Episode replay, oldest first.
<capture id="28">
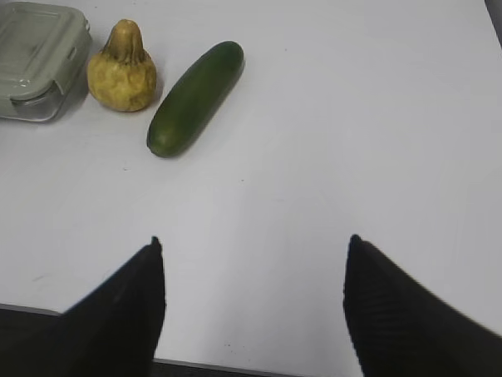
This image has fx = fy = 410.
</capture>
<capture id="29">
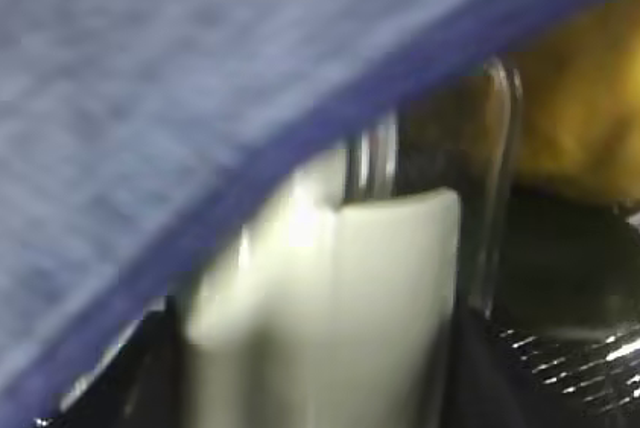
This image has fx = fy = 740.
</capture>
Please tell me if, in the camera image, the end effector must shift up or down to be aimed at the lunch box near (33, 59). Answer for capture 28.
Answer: Up
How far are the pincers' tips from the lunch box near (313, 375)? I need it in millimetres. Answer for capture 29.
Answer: 26 millimeters
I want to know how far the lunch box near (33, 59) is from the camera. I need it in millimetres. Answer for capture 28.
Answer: 395 millimeters
